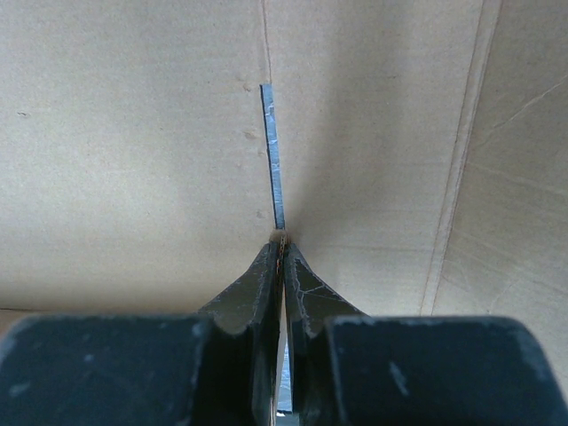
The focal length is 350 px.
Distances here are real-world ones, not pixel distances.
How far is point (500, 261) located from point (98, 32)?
16.9 centimetres

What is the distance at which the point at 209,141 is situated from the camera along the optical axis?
128mm

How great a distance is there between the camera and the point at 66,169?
14.5cm

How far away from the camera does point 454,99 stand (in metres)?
0.11

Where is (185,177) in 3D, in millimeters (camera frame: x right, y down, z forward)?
(-40, -15, 139)

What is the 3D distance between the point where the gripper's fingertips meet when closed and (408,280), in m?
0.06

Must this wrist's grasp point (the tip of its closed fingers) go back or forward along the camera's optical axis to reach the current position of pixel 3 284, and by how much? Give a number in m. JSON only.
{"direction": "forward", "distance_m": 0.049}

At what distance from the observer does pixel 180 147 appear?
0.431ft

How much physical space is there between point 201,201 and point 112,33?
6.7 centimetres

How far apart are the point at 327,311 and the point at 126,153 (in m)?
0.10

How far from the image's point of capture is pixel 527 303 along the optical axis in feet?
0.48

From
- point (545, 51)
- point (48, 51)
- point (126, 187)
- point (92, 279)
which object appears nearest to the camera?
point (545, 51)

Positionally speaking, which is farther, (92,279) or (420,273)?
(92,279)

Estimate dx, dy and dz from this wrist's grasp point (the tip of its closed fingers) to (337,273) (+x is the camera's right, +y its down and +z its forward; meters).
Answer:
(0.026, 0.010, 0.007)

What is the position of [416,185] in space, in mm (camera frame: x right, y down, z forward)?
(48, -10, 126)

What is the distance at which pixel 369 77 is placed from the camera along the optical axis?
0.11 metres

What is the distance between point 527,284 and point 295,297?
4.37 inches

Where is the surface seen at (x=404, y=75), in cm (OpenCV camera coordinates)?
(3.7, -4.3, 10.6)

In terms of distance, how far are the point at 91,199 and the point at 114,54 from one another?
0.07m

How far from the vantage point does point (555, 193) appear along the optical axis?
0.12 metres

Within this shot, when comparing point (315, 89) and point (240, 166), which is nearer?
point (315, 89)

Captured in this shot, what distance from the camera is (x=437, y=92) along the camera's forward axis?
0.352 feet

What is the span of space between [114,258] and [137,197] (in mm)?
44

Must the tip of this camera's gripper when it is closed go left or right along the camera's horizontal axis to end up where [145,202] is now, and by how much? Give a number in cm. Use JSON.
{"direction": "left", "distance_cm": 5.8}

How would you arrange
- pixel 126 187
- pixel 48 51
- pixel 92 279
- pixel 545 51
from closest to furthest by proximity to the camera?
pixel 545 51 < pixel 48 51 < pixel 126 187 < pixel 92 279

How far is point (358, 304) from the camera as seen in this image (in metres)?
0.16

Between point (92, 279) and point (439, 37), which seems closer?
point (439, 37)
